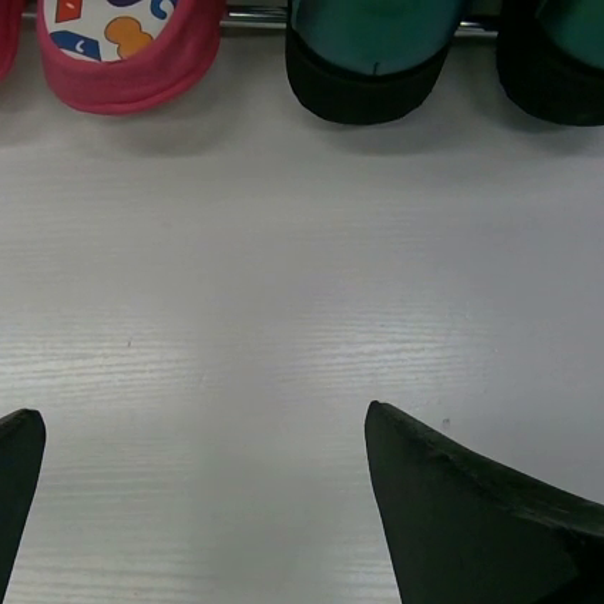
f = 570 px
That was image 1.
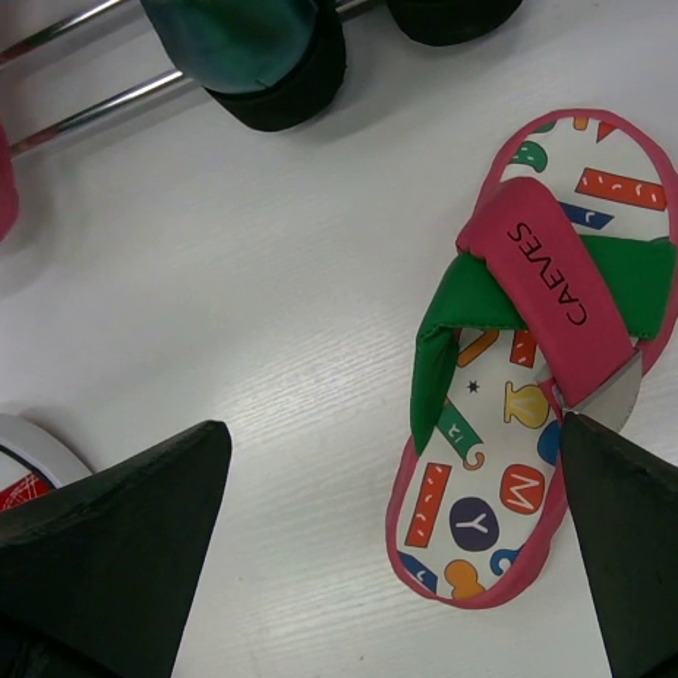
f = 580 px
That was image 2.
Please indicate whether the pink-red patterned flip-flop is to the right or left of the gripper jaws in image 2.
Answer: right
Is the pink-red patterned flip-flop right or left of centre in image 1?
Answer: left
